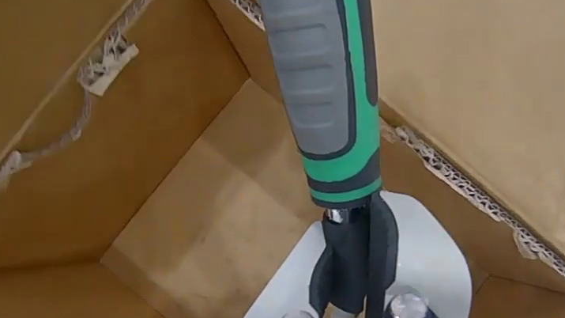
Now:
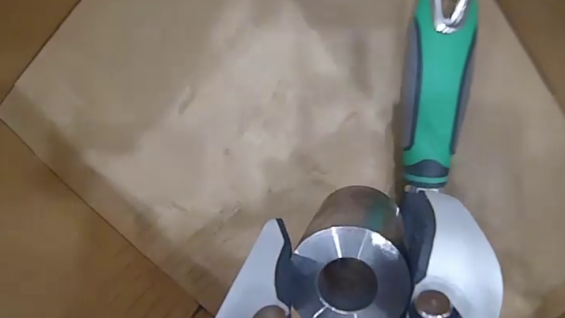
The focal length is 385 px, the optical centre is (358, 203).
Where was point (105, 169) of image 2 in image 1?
[160, 281]
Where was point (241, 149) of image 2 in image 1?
[237, 253]
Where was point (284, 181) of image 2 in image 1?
[264, 268]
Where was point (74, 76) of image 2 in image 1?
[144, 230]
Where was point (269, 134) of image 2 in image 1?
[252, 242]
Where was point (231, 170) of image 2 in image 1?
[233, 267]
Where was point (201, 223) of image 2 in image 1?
[218, 304]
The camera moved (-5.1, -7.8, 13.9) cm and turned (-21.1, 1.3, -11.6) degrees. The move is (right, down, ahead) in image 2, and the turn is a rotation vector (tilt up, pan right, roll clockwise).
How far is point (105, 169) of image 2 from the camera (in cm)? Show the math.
Match in image 1: (160, 281)
Lens distortion: small
With the camera's turn undone = (160, 281) rotated by (21.1, -1.3, 11.6) degrees = (149, 95)
Shift in y = 95 - 169 = -74 px
Pixels from centre = 95 - 203 = -108 px
Depth = (focal length * move down - pixels from centre * move ahead) / shift = (385 * (-7.8) - (-108) * 13.9) / (-74) = (-3003 - (-1501.2)) / (-74) = -1501.8 / (-74) = 20.3 cm
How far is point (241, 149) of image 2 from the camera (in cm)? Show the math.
Match in image 1: (237, 253)
Lens distortion: small
With the camera's turn undone = (237, 253) rotated by (21.1, -1.3, 11.6) degrees = (230, 82)
Shift in y = 82 - 149 = -67 px
Pixels from centre = 82 - 203 = -121 px
Depth = (focal length * move down - pixels from centre * move ahead) / shift = (385 * (-7.8) - (-121) * 13.9) / (-67) = (-3003 - (-1681.9)) / (-67) = -1321.1 / (-67) = 19.7 cm
